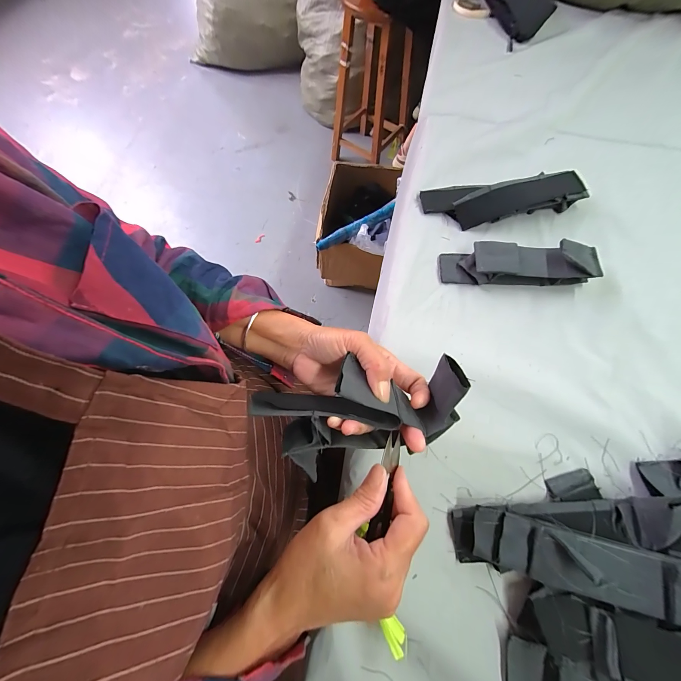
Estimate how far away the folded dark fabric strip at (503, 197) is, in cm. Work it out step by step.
Endpoints: (423, 213), (586, 188)
Physical size ≈ 24.0 cm
Size in pixels = √((586 − 423)² + (213 − 188)²) = 165 px
Focal length ≈ 290 px
Distance = focal length × physical size ÷ size in pixels = 290 × 24.0 ÷ 165 = 42.2 cm
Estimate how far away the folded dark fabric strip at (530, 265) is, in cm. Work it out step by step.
Endpoints: (437, 266), (600, 262)
Physical size ≈ 21.0 cm
Size in pixels = √((600 − 437)² + (266 − 262)²) = 163 px
Distance = focal length × physical size ÷ size in pixels = 290 × 21.0 ÷ 163 = 37.4 cm
